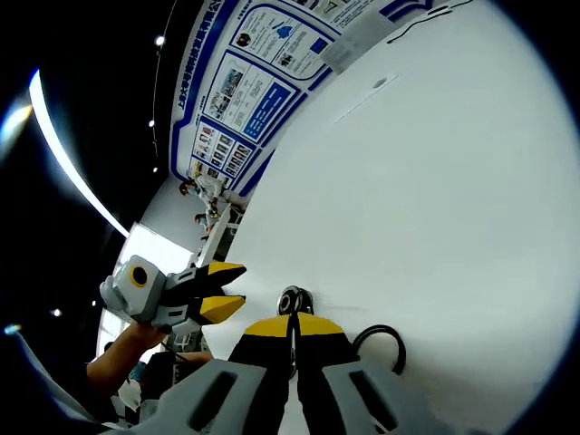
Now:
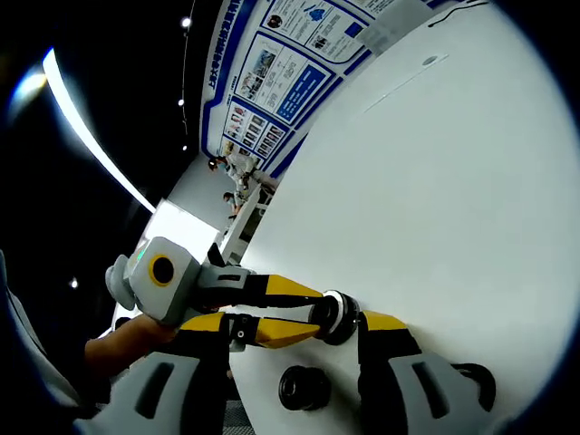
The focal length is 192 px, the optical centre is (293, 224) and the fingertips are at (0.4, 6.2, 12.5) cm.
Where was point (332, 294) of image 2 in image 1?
[292, 289]
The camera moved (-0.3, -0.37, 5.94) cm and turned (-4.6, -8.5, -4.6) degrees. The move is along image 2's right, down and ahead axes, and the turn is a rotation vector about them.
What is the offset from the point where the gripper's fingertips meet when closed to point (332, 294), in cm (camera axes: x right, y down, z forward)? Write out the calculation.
Match in image 1: (292, 289)
Lens distortion: too large to triangulate
Depth ~ 13.9 cm
Right of the camera ~ 2.9 cm
Down from the camera ~ 5.4 cm
Offset = (right, down, depth) - fingertips = (2.9, 5.4, 13.9) - (0.4, 6.2, 12.5) = (2.5, -0.8, 1.4) cm
Between the fingers? maybe
